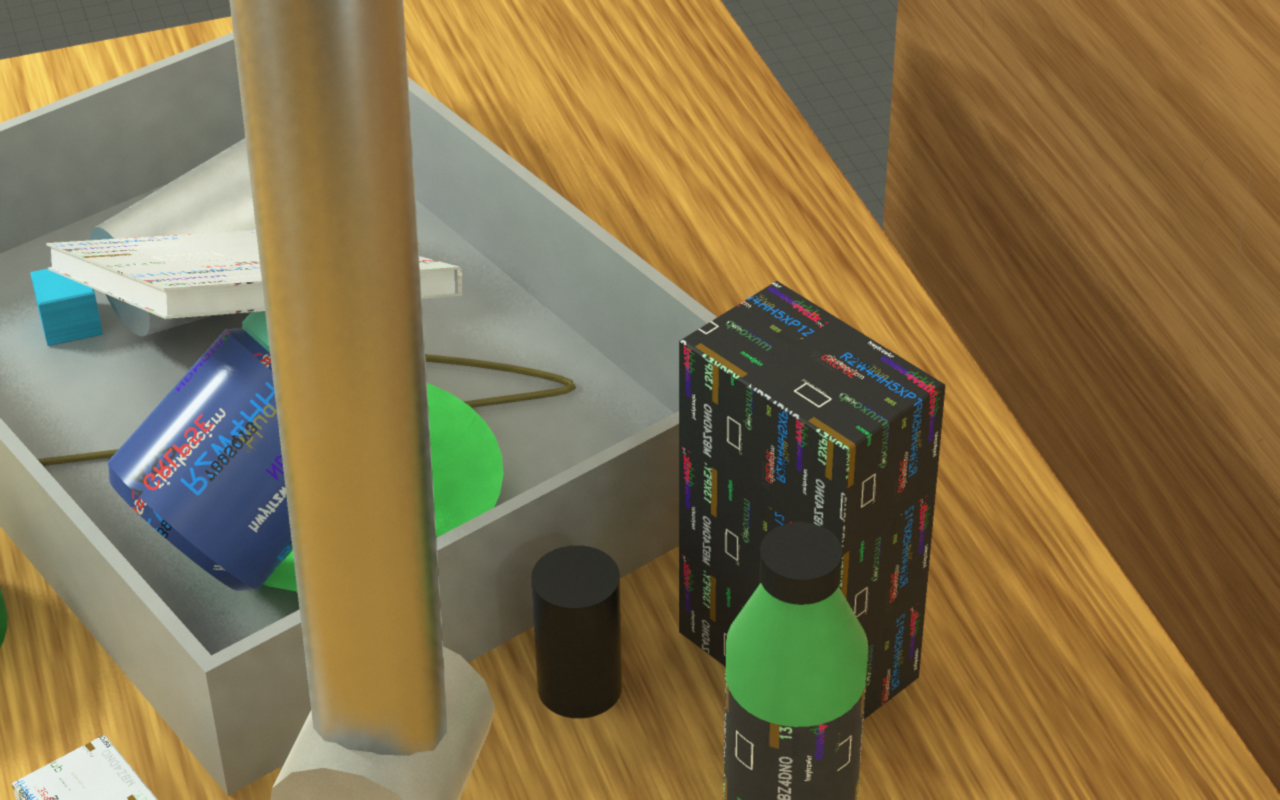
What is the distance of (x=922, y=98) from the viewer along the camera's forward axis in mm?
1667

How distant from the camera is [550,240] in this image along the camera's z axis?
123.9cm

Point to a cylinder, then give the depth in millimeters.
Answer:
(577,631), 1030 millimeters

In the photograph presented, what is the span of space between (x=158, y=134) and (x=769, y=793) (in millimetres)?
571

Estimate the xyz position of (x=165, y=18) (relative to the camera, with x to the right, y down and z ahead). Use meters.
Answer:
(-0.531, -0.427, 2.782)

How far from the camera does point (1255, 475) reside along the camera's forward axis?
1.337 m

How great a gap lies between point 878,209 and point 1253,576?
46.09 inches

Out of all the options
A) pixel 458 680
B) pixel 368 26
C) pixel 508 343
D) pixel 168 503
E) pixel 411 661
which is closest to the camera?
pixel 368 26

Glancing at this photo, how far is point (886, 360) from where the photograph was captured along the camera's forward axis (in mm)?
980

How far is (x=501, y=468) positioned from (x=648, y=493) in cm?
8.2

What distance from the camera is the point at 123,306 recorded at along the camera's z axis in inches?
48.67

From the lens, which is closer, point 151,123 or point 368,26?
point 368,26

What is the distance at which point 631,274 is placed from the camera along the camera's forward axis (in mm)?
1187

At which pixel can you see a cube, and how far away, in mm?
(65,308), 1242 mm

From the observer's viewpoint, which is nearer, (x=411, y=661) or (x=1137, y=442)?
(x=411, y=661)

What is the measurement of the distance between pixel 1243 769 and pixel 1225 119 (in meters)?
0.388

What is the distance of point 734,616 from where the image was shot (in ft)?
3.476

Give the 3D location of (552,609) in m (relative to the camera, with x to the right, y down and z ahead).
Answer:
(-0.036, 0.086, 1.025)

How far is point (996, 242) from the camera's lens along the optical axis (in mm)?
1602
